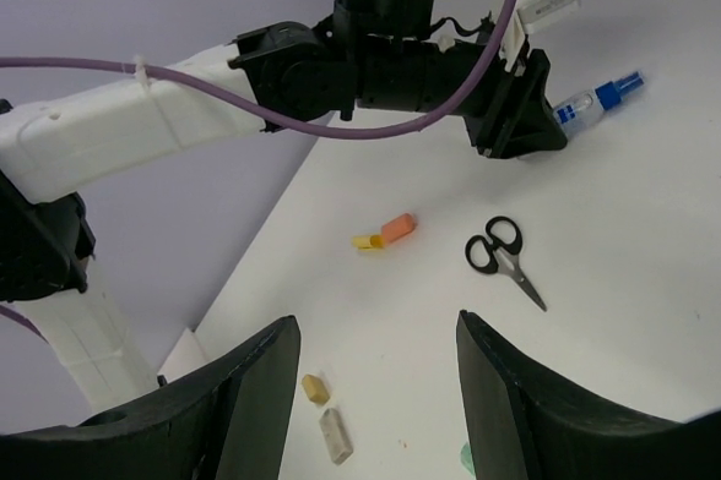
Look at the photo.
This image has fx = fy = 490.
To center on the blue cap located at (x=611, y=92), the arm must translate right.
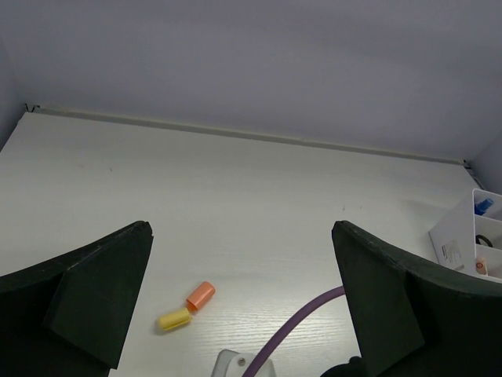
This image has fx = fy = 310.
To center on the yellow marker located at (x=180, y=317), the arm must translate left.
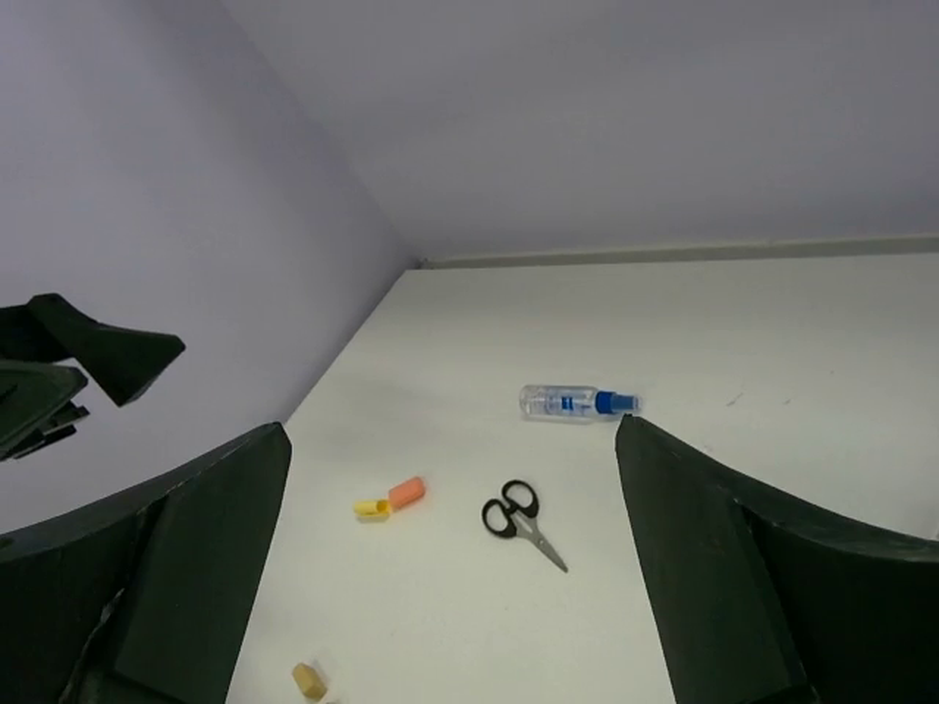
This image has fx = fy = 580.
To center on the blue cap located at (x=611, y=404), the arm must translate right.
